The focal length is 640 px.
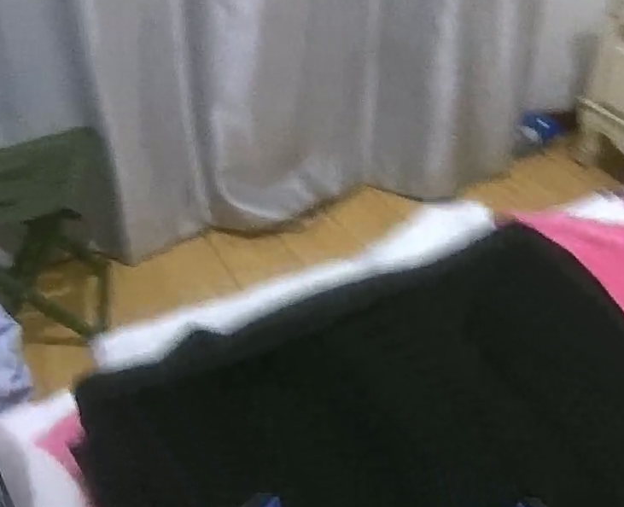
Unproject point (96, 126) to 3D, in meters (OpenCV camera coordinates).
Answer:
(-0.379, -0.230, 1.072)

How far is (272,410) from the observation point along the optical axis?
0.237 meters

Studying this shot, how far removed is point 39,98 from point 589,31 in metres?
1.307

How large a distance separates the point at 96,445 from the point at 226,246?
105.0 cm

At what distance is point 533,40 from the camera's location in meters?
1.349

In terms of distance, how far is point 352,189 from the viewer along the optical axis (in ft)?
4.624

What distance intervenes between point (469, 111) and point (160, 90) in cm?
66.0

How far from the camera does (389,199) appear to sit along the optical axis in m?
1.402

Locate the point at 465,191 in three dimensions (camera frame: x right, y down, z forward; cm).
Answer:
(34.3, -14.5, 142.2)

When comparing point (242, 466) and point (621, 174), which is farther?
point (621, 174)

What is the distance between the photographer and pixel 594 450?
21.7 centimetres

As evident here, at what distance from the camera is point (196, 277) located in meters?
1.195

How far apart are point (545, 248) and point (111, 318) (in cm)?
96.3

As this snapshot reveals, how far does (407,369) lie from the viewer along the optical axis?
0.818ft

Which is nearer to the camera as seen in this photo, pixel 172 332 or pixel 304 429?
pixel 304 429

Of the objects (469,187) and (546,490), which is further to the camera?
(469,187)

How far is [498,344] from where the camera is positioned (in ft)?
0.840

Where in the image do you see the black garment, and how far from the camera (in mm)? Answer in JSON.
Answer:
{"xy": [397, 380], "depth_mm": 246}
